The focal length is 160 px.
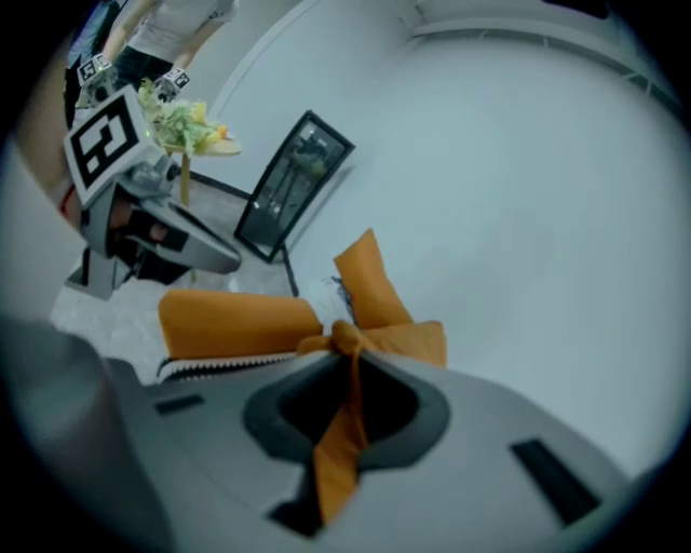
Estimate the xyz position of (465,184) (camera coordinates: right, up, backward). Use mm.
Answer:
(469, 348, -513)

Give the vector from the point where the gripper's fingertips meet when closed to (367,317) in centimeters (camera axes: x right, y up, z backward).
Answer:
(6.4, -7.5, -34.2)

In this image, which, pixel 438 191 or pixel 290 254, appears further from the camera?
pixel 290 254

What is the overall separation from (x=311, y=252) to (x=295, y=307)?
0.750m

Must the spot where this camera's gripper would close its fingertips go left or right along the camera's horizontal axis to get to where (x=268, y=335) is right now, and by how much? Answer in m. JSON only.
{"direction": "left", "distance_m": 0.182}

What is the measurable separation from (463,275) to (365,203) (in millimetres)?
610

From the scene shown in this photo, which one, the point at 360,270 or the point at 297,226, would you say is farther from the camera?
the point at 297,226

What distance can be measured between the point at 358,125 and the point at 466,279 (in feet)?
4.477

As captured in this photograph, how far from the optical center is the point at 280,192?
99.1 cm

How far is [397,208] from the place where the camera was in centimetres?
70.8

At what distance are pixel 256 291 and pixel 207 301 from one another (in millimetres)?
806

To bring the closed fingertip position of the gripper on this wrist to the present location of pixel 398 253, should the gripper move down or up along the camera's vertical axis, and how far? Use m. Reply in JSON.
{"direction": "up", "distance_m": 0.133}

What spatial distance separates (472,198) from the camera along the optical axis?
19.43 inches

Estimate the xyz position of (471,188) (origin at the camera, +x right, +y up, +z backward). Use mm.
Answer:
(478, 323, -497)

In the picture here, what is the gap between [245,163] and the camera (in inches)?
53.01

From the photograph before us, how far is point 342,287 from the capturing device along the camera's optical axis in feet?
1.743

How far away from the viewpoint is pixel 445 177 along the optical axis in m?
0.572

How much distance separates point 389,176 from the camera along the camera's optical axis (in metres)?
0.770

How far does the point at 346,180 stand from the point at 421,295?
2.845ft

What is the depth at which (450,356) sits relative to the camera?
0.459m

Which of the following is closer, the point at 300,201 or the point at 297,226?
the point at 300,201

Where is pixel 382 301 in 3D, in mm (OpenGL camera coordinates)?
(97, -82, -437)

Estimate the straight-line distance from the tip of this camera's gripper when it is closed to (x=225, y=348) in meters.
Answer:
0.357

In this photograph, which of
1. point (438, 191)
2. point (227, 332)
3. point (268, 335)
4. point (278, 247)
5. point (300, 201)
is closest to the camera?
point (227, 332)

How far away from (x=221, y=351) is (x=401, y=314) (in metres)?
0.464

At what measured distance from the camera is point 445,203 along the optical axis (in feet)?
1.850

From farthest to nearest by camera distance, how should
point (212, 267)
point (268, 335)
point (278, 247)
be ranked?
point (278, 247)
point (268, 335)
point (212, 267)
